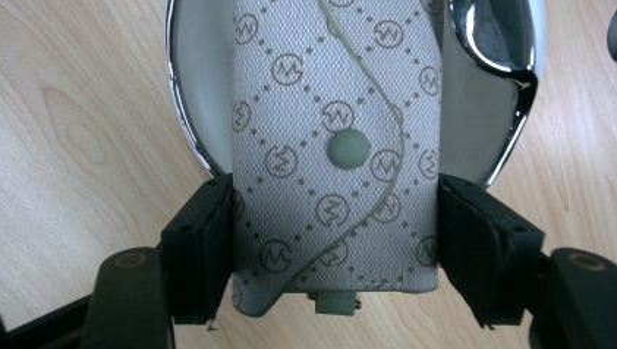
<question>What's the camera depth reading for the grey key pouch at (336, 145), in centimetres?</question>
<answer>about 8.1 centimeters</answer>
<question>am i right that the spot at (403, 330) is further from camera than the spot at (416, 103)
Answer yes or no.</question>
<answer>yes</answer>
<question>Estimate depth: the spot at (559, 267). Answer in centimetres.</question>
<answer>about 6.0 centimeters</answer>
<question>I'd like the distance from the camera to the spot at (173, 211). Answer in centimetres.</question>
<answer>about 18.9 centimeters</answer>
<question>The spot at (226, 257) closer than the spot at (28, 25)? Answer yes or no.</question>
<answer>yes</answer>
<question>Give me the depth of the spot at (425, 330). Answer in centimetres.</question>
<answer>about 25.7 centimeters</answer>
